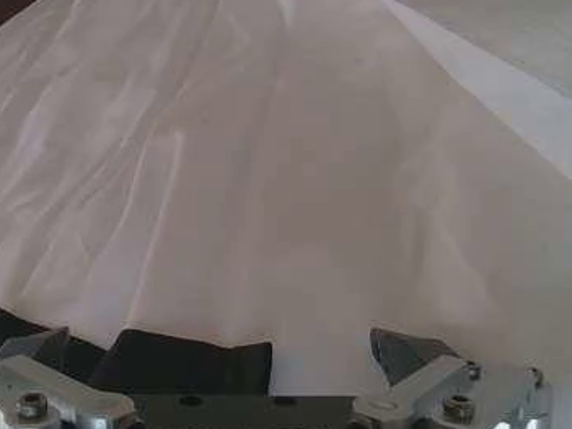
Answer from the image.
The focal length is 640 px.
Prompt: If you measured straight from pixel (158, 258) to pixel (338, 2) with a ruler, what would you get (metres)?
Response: 0.269m

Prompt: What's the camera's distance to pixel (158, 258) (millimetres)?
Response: 298mm

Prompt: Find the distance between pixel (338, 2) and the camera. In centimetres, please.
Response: 47.6cm

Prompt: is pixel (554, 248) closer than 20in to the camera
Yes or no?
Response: yes

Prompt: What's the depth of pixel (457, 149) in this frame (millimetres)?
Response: 272mm

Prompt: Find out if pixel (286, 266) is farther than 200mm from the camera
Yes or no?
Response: yes

